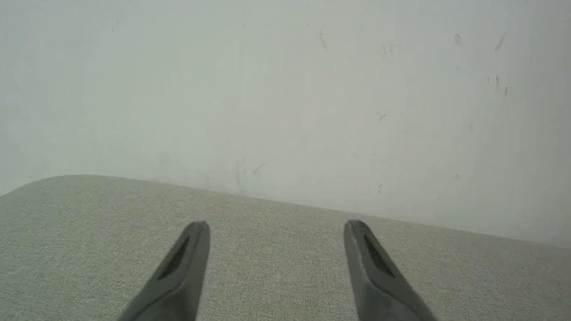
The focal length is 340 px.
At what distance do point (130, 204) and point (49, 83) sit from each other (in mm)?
344

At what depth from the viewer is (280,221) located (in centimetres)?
43.8

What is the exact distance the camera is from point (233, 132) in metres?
0.623

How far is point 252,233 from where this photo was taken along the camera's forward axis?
0.404m

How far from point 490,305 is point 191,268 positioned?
33.8 centimetres

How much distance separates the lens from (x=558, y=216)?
60.9cm

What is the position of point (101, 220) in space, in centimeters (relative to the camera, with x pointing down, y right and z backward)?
(7.0, -21.6, -40.3)

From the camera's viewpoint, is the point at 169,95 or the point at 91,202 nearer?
the point at 91,202

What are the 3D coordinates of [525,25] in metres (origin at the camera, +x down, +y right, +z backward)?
(-0.199, 0.352, -0.510)

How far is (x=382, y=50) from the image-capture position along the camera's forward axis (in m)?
0.545

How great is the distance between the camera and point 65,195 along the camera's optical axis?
0.467 metres

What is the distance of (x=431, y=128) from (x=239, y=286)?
0.427 meters

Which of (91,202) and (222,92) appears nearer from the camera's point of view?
(91,202)

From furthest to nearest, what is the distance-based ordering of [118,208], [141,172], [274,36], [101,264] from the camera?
[141,172] > [274,36] > [118,208] > [101,264]

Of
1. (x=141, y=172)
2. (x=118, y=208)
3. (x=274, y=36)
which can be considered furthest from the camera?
(x=141, y=172)

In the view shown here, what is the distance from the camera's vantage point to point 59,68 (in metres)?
0.615

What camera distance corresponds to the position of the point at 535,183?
0.593 m

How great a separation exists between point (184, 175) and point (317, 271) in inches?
15.88

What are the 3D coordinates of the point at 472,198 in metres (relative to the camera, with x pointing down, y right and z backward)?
(0.069, 0.335, -0.616)

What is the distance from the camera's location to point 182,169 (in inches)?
26.06

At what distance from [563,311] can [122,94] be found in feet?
2.254

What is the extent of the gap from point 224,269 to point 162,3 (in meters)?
0.440
